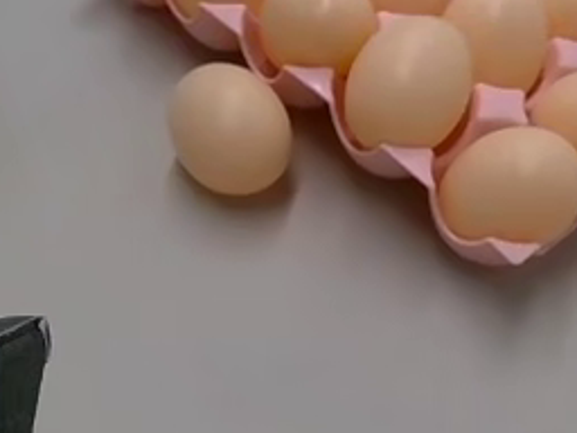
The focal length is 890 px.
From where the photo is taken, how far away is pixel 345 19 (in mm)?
299

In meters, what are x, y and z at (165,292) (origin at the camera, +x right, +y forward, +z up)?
(-0.037, 0.268, -0.023)

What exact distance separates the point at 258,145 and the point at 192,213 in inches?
1.27

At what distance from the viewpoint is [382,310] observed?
0.272m

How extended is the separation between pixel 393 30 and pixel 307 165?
0.054 meters

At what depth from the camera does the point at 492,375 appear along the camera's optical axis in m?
0.257

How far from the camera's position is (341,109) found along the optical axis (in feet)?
0.977

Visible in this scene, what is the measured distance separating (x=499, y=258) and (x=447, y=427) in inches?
2.20

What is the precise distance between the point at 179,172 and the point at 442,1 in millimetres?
114

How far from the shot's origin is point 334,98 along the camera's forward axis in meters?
0.297

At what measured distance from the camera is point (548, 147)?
0.888ft

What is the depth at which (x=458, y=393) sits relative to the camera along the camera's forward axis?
0.252 meters

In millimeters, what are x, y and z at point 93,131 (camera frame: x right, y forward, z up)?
(-69, 317, 29)

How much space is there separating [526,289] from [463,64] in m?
0.074

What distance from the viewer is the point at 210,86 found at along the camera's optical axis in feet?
0.958

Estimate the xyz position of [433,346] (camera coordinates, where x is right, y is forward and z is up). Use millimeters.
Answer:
(43, 263, -38)

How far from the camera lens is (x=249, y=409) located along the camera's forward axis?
24.2 centimetres
